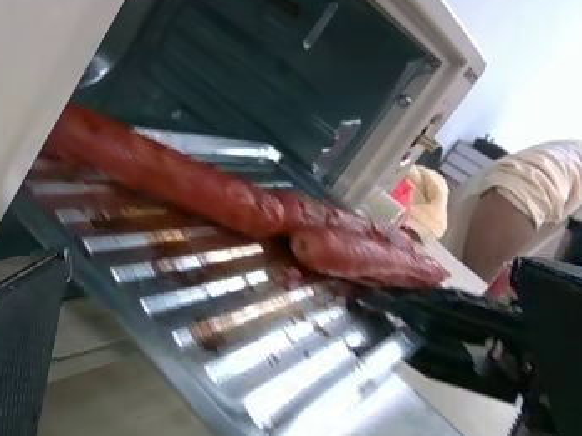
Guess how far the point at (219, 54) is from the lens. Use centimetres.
43.7
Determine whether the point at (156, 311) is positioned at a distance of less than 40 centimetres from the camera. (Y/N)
Y
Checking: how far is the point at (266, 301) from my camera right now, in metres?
0.230
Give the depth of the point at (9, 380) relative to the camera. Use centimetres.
7.5
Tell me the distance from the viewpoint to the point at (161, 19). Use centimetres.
45.5
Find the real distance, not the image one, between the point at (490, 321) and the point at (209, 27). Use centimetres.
27.7
